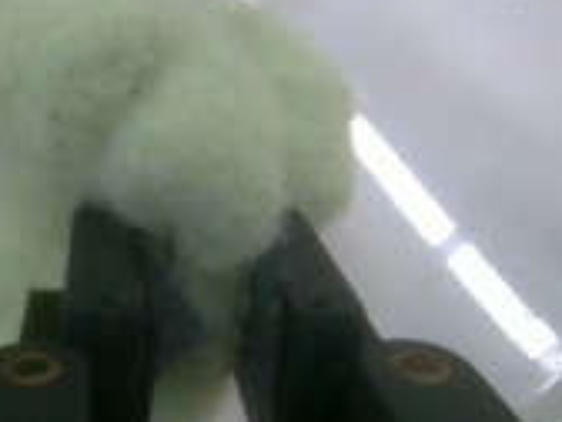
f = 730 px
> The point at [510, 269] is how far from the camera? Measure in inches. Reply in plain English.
Somewhere near 6.0 inches.
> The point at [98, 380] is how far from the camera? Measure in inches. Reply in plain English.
Somewhere near 2.8 inches.
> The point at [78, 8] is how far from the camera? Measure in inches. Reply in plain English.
Somewhere near 3.3 inches.
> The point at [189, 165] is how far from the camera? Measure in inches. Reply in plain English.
Somewhere near 3.3 inches.
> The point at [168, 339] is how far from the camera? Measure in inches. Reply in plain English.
Somewhere near 3.4 inches.
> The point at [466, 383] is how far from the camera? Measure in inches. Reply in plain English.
Somewhere near 2.8 inches.
